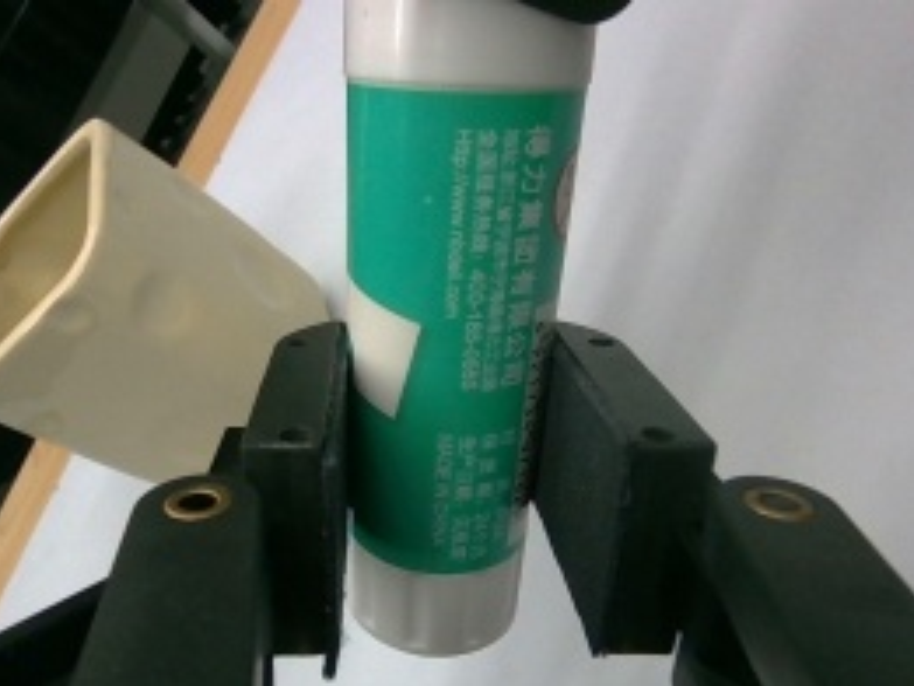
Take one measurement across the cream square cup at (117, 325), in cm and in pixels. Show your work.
Real size ~ 9.5 cm
Edge pixels: (34, 436), (211, 201)
Apparent size = sqrt((211 - 34)**2 + (436 - 201)**2) = 294 px
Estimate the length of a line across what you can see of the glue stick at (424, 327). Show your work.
Real size ~ 2.5 cm
Edge pixels: (351, 327), (548, 327)
Apparent size = 548 - 351 = 197 px
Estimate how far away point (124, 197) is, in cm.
21.9
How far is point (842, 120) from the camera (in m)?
0.194
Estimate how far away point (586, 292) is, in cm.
22.7
